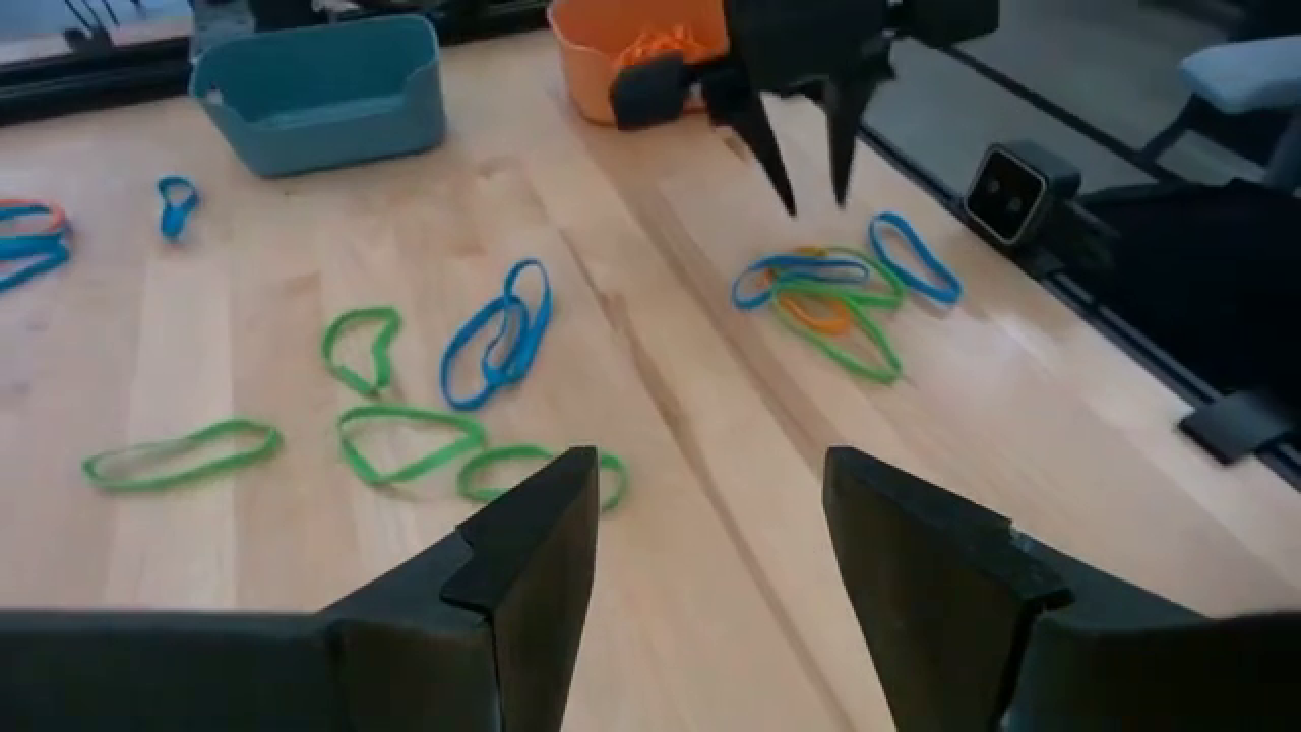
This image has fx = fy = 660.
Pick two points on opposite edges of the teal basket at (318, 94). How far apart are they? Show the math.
Actual size ≈ 14.2 cm
Edges: (209, 112), (440, 82)
Size in pixels = √((440 - 209)² + (112 - 82)²) = 233 px
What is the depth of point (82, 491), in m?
0.285
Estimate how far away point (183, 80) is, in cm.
53.0
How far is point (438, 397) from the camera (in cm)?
31.8
